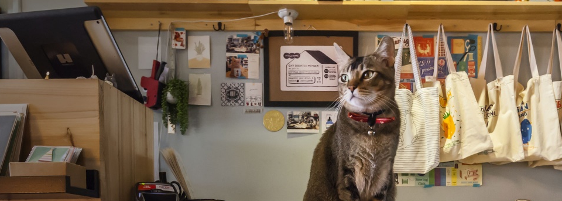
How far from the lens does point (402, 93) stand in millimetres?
1989

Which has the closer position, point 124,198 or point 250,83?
point 124,198

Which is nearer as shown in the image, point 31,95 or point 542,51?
point 31,95

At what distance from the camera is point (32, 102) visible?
1.04 m

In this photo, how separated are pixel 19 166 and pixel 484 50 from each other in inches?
80.0

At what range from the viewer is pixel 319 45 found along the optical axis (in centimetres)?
236

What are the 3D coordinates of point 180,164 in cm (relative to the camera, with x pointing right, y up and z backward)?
(-29, -19, -147)

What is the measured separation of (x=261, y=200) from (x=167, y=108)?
584 millimetres

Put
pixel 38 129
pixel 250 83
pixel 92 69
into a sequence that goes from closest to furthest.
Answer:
pixel 38 129
pixel 92 69
pixel 250 83

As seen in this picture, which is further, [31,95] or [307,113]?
[307,113]

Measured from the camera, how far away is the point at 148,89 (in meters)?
2.21

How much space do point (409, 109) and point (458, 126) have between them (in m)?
0.23

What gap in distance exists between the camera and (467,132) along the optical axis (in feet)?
7.02

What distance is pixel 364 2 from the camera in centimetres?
217

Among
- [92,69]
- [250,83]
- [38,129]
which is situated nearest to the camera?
[38,129]

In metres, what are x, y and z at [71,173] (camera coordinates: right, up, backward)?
(-0.38, -0.13, -0.92)

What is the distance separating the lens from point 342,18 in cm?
234

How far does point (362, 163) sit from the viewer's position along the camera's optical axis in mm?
1215

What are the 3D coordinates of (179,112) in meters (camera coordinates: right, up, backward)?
(-0.44, -0.05, -2.23)

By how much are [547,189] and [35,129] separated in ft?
7.09

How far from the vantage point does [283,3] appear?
85.8 inches

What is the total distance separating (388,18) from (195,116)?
38.8 inches

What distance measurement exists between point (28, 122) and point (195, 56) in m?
1.34
